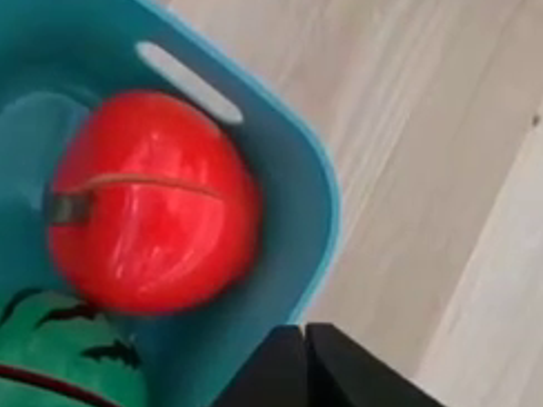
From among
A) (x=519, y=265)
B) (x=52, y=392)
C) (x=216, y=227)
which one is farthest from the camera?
(x=519, y=265)

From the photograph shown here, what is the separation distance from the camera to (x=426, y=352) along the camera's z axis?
261 millimetres

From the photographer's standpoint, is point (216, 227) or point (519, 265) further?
point (519, 265)

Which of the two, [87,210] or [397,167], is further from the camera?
[397,167]

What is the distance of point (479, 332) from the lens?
270 millimetres

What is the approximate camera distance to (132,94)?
7.16 inches

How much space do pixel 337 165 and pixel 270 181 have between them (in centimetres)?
6.3

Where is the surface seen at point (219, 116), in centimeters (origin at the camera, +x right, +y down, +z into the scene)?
(-1.4, -2.3, 18.9)

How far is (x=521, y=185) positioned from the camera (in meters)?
0.280

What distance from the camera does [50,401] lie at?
0.519 ft

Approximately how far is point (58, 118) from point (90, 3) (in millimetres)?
48

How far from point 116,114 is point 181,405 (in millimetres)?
79

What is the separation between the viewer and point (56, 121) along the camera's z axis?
0.209 metres

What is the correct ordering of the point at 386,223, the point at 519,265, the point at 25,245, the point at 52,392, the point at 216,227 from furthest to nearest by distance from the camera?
the point at 519,265
the point at 386,223
the point at 25,245
the point at 216,227
the point at 52,392

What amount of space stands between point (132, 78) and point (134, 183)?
4.0 centimetres

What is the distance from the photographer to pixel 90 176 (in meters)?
0.173

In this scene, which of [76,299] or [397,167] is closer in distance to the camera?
[76,299]

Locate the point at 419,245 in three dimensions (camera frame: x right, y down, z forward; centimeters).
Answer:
(5.3, 1.5, 26.2)

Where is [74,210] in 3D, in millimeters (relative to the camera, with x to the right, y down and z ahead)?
(-48, 2, 173)

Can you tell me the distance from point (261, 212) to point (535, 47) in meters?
0.151

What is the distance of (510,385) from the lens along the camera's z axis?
0.275m

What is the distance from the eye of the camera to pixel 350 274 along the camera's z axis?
0.252 metres

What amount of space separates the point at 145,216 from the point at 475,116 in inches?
5.92
